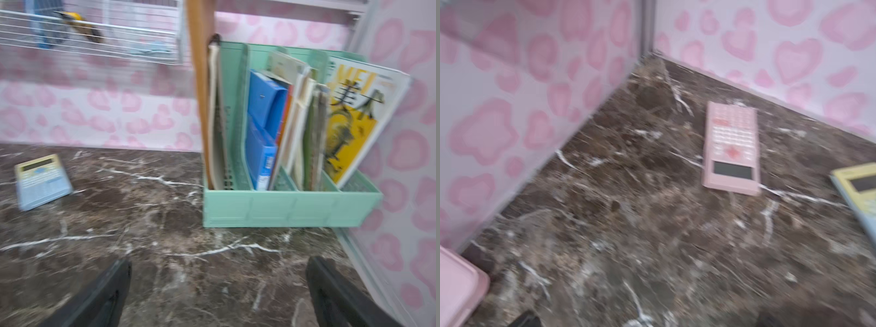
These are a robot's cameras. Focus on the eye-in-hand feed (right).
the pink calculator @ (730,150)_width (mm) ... 88
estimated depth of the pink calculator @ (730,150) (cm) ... 35
